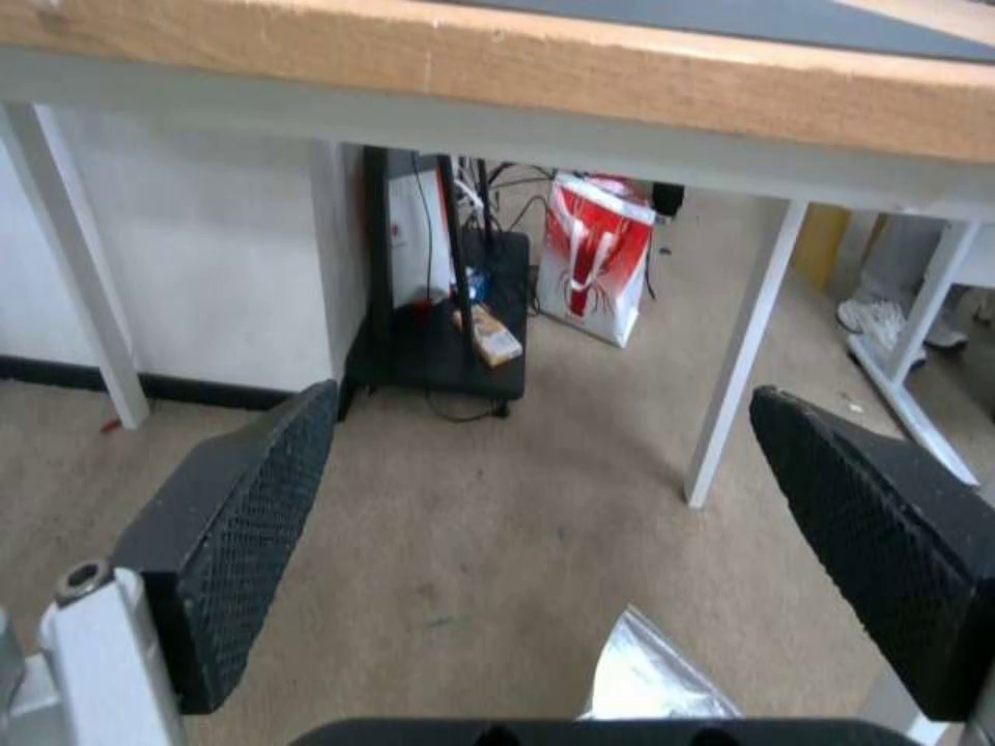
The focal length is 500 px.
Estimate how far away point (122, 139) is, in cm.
87.0
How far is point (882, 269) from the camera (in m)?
1.492
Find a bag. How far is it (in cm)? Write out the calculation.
Pixel: (599, 226)
Endpoints: (543, 249), (645, 267)
Apparent size = √((645 - 543)² + (267 - 249)²) = 104 px
Physical size ≈ 28.0 cm
Depth = focal length · physical size / apparent size = 500 · 28.0 / 104 = 134.6 cm
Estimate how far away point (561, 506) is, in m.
1.023
